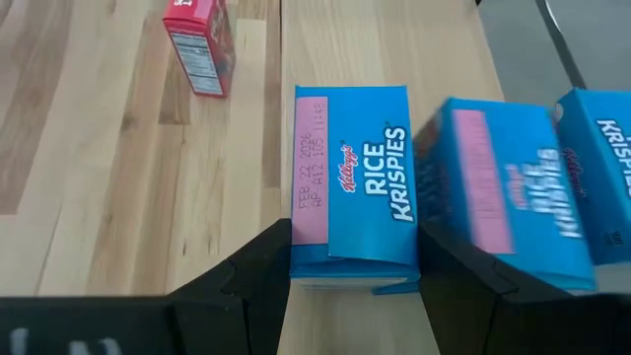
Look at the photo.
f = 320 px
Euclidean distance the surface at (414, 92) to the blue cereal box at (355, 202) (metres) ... 0.202
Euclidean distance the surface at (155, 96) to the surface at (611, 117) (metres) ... 0.445
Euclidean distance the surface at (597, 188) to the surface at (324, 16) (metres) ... 0.253
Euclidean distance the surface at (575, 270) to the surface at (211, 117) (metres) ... 0.394
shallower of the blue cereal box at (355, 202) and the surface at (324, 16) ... blue cereal box at (355, 202)
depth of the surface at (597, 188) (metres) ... 0.124
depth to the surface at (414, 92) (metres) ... 0.273
